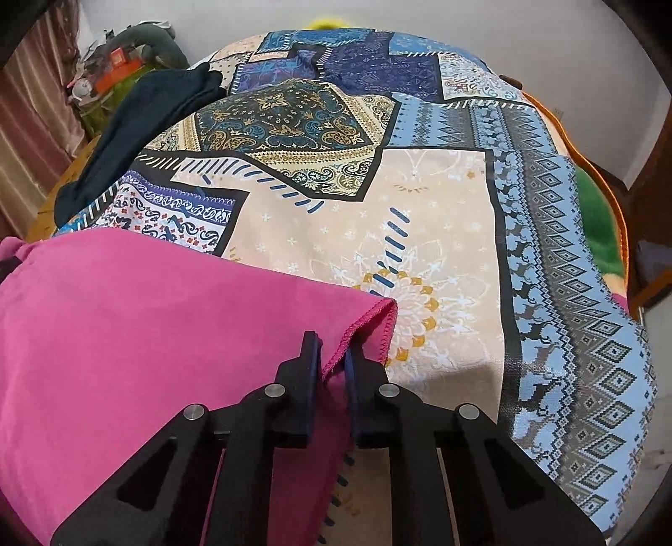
From where the picture was taken, the point at (182, 352) is about 9 centimeters away.
In this image, the depth of the point at (253, 287) is roughly 10 centimeters.
The estimated depth of the point at (369, 494) from the camera is 8 centimeters.
The estimated depth of the point at (208, 393) from the camera is 8 centimeters.
The distance from the camera to the point at (303, 89) is 23 centimeters.
Comparing the point at (419, 169) and the point at (288, 353), the more distant object is the point at (419, 169).
